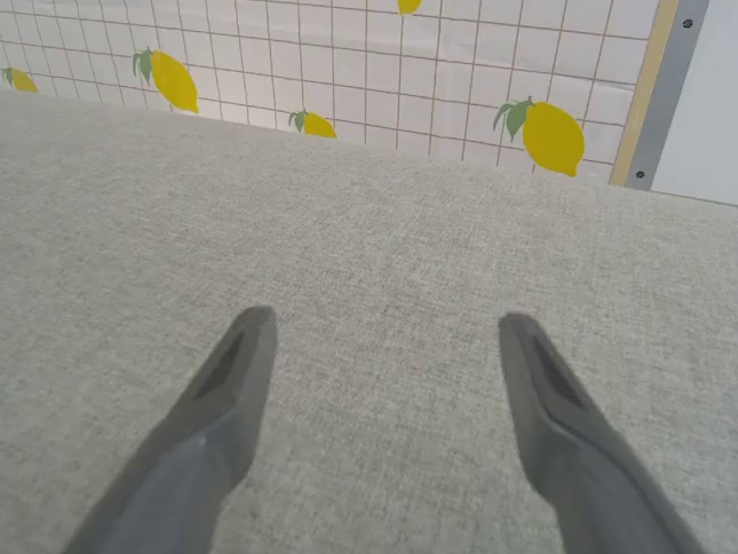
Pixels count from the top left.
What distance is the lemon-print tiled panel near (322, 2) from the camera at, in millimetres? ~735 mm.
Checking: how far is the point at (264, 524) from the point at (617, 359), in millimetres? ~100 mm.
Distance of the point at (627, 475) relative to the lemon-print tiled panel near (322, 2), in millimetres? ~773 mm.
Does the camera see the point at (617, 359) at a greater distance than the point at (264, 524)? Yep.
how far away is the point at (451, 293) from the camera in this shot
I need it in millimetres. ~176 mm.
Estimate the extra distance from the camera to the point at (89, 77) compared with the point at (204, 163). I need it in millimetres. ~690 mm.
